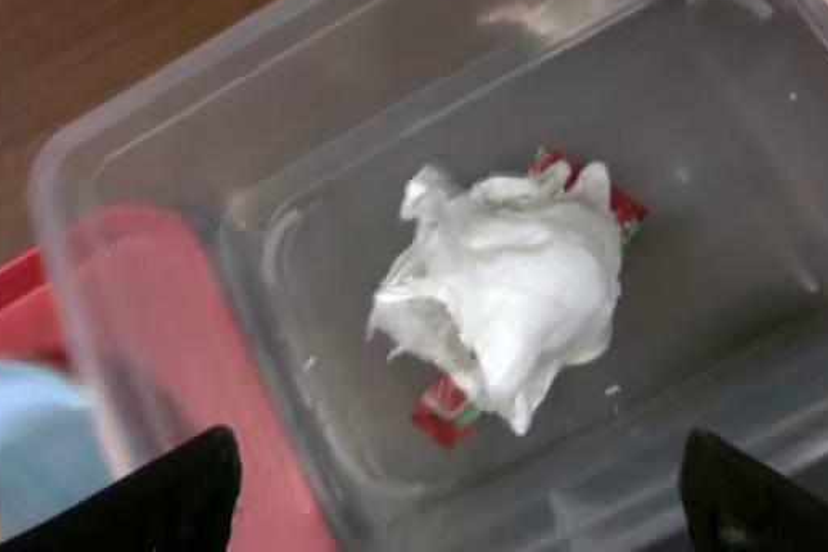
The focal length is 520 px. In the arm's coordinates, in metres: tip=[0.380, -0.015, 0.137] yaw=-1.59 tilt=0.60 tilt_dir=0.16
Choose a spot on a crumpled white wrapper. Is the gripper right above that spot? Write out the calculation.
Crumpled white wrapper: pixel (503, 288)
Where the gripper would land: (491, 401)
Gap right in the image ~ 0.005 m
Gap up in the image ~ 0.040 m
Image right, in the arm's axes = (cos(yaw), sin(yaw)) = (cos(-1.59), sin(-1.59)) = (-0.019, -1.000)
Image up, in the arm's axes = (-sin(yaw), cos(yaw)) = (1.000, -0.019)
Move = gap right * image right + gap up * image up = 0.005 * (-0.019, -1.000) + 0.040 * (1.000, -0.019) = (0.040, -0.006) m
New position = tip + move = (0.380, -0.015) + (0.040, -0.006) = (0.420, -0.021) m
Distance to move = sqrt(0.040**2 + (-0.006)**2) = 0.040 m
Lined up (within 0.02 m)? 0.040 >= 0.02, so no
